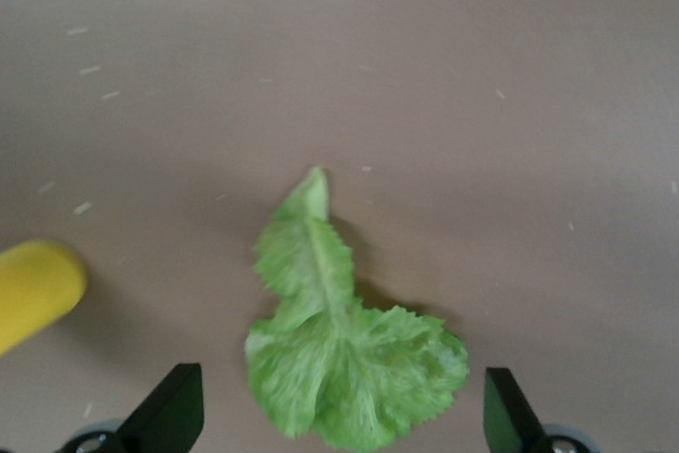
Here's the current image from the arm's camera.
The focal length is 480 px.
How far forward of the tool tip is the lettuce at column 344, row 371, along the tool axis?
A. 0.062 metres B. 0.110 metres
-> B
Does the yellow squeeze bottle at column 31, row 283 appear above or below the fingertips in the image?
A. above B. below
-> A
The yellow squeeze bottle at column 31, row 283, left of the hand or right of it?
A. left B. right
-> A
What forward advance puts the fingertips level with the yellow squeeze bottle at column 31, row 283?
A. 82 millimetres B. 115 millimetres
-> A
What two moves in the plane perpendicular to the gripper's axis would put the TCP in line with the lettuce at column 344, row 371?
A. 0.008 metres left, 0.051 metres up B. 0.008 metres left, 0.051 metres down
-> B
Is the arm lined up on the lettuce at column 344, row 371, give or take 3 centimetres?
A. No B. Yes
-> A
